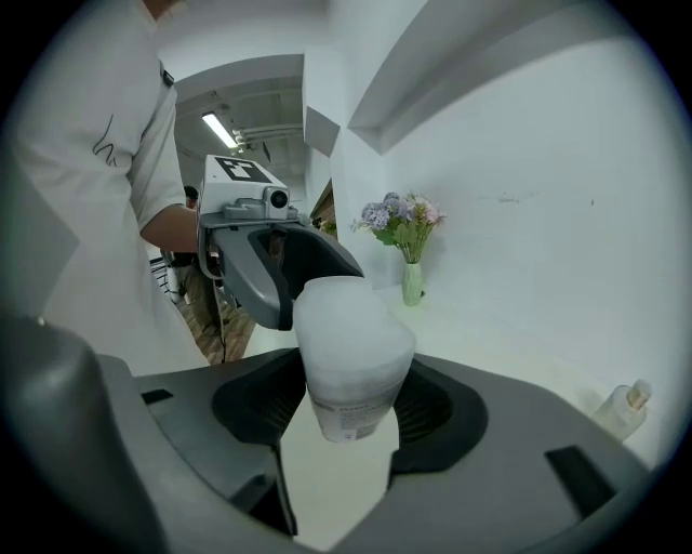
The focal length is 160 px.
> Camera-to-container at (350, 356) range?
64 millimetres.
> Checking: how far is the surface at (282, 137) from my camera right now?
2527 millimetres.
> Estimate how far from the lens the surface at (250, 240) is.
105 millimetres.
